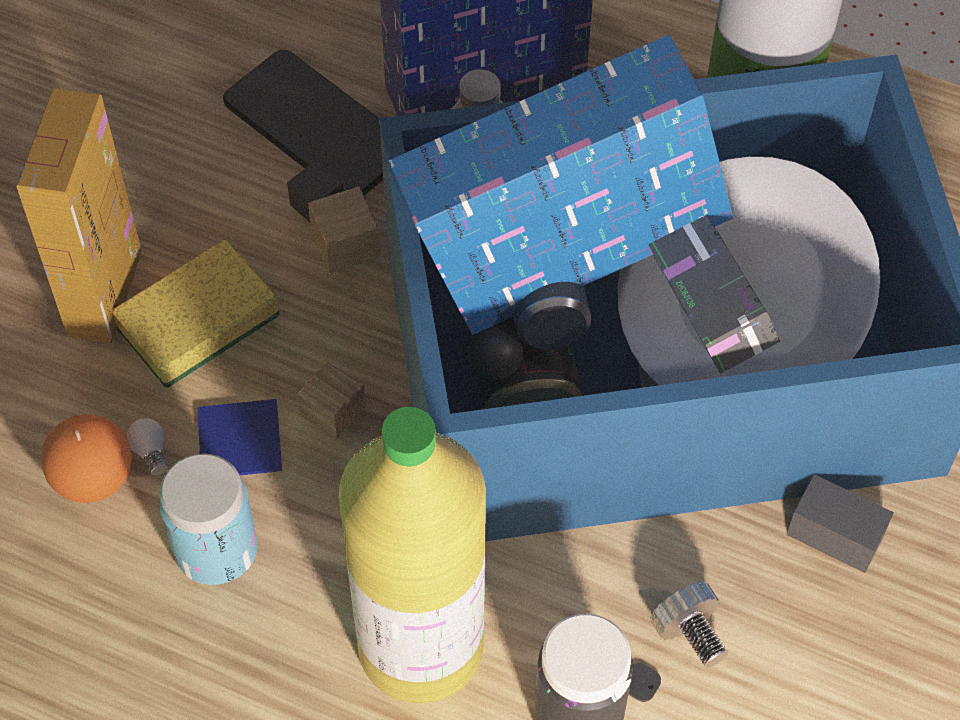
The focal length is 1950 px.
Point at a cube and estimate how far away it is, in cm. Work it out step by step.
Position in the image: (312, 187)
Edge pixels: (293, 206), (330, 172)
Apparent size = sqrt((330 - 293)**2 + (206 - 172)**2) = 50 px
Actual size ~ 4.1 cm
Depth = focal length * actual size / apparent size = 1950 * 4.1 / 50 = 159.9 cm
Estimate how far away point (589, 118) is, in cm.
124.6
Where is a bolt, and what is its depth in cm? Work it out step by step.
Position in the image: (691, 621)
Edge pixels: (673, 594), (718, 662)
Apparent size = sqrt((718 - 673)**2 + (662 - 594)**2) = 82 px
Actual size ~ 5.5 cm
Depth = focal length * actual size / apparent size = 1950 * 5.5 / 82 = 130.8 cm
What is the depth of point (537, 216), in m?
1.279
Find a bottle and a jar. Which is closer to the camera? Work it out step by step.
Bottle: pixel (415, 558), depth ~ 114.1 cm
Jar: pixel (208, 519), depth ~ 130.5 cm
Compare the depths: 114.1 < 130.5
Closer to the camera: bottle
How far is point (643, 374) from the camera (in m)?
1.423
